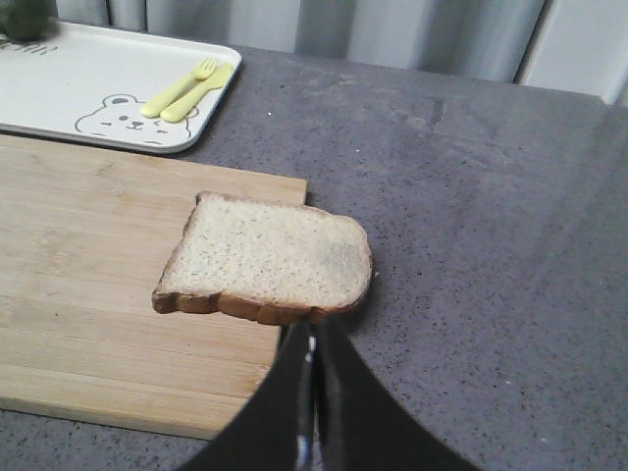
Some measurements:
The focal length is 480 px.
(1) Report the depth value at the surface at (120, 222).
[1] 37 centimeters
[2] 123 centimeters
[3] 68 centimeters
Solution: 1
(2) Distance of the surface at (399, 365) from the lens?
[1] 17 centimeters
[2] 32 centimeters
Solution: 2
(3) Find the distance between the surface at (123, 296) and the camera.
[1] 32 centimeters
[2] 52 centimeters
[3] 85 centimeters
Solution: 1
(4) What is the distance between the camera and the surface at (115, 63)?
[1] 94 centimeters
[2] 145 centimeters
[3] 39 centimeters
[4] 61 centimeters
Solution: 4
(5) In three-dimensional space, how far apart are the surface at (551, 339) and the surface at (576, 211)?
[1] 18 centimeters
[2] 11 centimeters
Solution: 1
(6) I want to know how far the surface at (531, 299) is from the camera.
[1] 38 centimeters
[2] 12 centimeters
[3] 21 centimeters
Solution: 1
